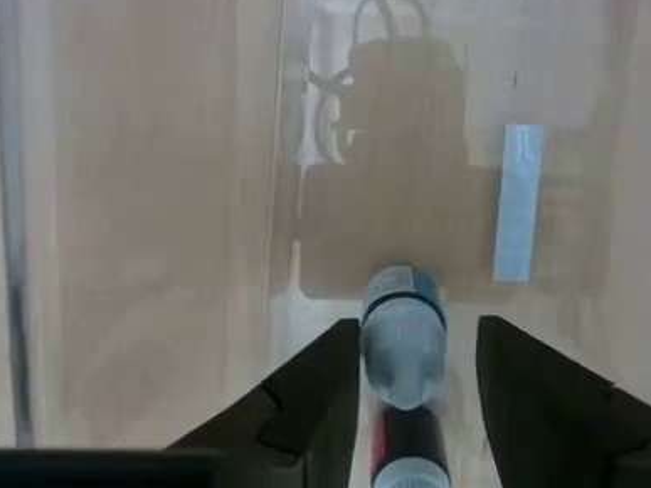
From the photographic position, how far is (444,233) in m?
0.14

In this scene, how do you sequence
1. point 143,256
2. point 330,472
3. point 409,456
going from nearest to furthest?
point 330,472, point 409,456, point 143,256

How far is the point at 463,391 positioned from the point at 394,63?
3.48 inches

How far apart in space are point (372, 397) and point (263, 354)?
0.03 m

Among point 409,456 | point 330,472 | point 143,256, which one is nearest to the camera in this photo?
point 330,472

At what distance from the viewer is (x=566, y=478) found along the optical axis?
0.218 ft

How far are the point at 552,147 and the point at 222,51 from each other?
84 mm

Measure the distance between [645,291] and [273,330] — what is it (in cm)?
9.9

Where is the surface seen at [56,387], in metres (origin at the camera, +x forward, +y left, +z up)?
(0.159, 0.075, -0.040)

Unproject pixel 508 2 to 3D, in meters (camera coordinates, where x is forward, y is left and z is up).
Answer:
(0.124, -0.043, 0.057)

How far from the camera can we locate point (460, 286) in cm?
14.1

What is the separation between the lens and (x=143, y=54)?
135 millimetres

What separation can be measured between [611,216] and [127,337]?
0.13m

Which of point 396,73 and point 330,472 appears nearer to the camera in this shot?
point 330,472

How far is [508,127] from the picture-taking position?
13.0cm

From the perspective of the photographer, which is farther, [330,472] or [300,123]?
[300,123]

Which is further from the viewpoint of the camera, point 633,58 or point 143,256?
point 143,256

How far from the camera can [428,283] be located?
128 millimetres

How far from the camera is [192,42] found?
0.13m

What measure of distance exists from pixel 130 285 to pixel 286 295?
42mm

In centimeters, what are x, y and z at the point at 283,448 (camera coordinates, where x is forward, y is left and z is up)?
(5.8, 0.4, -2.1)

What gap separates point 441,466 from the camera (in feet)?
0.39

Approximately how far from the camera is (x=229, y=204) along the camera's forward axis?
0.465 ft
